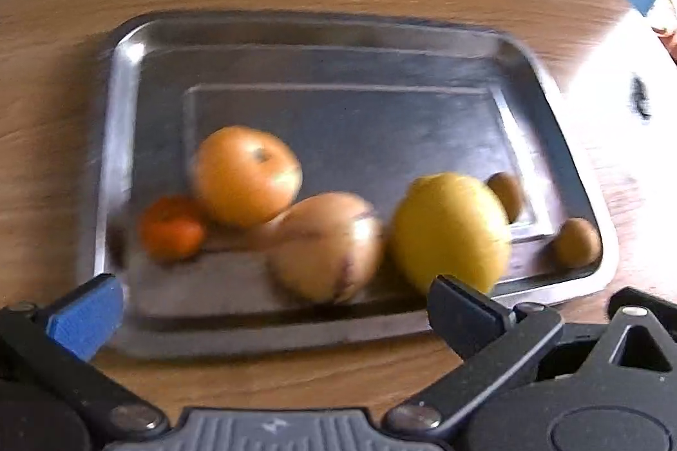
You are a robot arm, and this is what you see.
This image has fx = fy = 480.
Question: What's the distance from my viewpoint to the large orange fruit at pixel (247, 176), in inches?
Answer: approximately 8.2 in

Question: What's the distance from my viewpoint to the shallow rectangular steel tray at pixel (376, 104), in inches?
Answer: approximately 11.3 in

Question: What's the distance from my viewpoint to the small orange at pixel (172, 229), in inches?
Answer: approximately 8.1 in

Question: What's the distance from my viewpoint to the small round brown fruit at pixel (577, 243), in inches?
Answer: approximately 9.1 in

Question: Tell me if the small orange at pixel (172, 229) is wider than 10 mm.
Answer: yes

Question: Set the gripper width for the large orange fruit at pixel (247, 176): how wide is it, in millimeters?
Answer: approximately 49 mm

